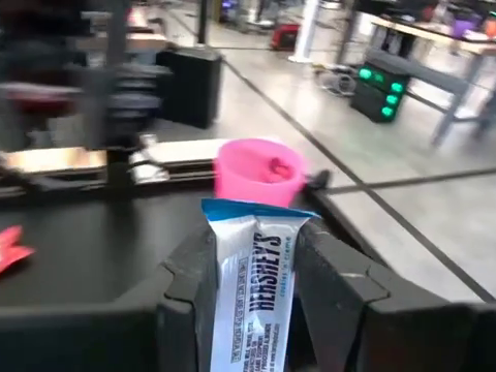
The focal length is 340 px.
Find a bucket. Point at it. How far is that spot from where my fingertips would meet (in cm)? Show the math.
Where the fingertips would meet: pixel (254, 242), depth ≈ 10.9 cm
Bucket: pixel (257, 165), depth ≈ 62.2 cm
Ahead = object depth − fingertip depth = 62.2 − 10.9 = 51.3 cm
Right of the fingertips ≈ 5.7 cm
Down from the fingertips ≈ -5.4 cm
Distance = √(ahead² + right² + down²) = √(51.3² + 5.7² + (-5.4)²) = 51.9 cm
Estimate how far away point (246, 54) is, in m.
4.92
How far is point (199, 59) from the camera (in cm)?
247.2
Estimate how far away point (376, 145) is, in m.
2.87
